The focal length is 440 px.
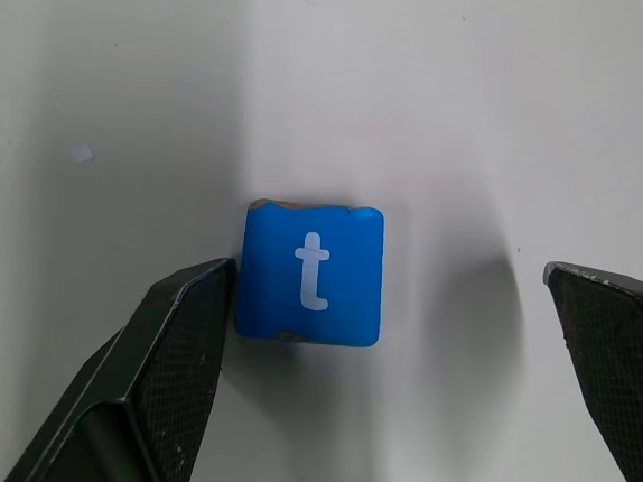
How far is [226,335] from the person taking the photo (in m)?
0.101

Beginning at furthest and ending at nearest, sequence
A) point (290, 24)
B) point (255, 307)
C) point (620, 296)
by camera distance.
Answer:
point (290, 24)
point (255, 307)
point (620, 296)

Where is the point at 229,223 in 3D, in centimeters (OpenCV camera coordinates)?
(-2.3, -0.4, 10.8)

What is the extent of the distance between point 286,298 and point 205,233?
0.087 feet

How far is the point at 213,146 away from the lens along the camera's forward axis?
0.374 ft

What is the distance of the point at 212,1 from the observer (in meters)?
0.127

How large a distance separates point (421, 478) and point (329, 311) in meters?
0.045

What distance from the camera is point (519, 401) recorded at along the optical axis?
109 mm

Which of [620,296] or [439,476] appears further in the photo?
[439,476]

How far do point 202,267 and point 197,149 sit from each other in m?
0.038

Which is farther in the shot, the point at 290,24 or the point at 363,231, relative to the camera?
the point at 290,24

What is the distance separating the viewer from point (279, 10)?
130 millimetres

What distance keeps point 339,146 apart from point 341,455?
77 mm

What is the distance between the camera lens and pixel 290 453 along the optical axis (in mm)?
98

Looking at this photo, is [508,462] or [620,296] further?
[508,462]

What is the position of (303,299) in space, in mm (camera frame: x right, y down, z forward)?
(-4, 13, 97)

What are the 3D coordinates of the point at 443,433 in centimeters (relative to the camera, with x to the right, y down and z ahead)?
(2.9, 4.6, 10.5)

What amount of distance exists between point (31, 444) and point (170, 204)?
0.212 ft

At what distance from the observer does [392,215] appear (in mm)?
116

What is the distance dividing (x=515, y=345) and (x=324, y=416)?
0.170 ft

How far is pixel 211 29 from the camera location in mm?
124

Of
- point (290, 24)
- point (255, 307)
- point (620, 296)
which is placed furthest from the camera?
point (290, 24)

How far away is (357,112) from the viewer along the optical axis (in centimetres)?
12.4
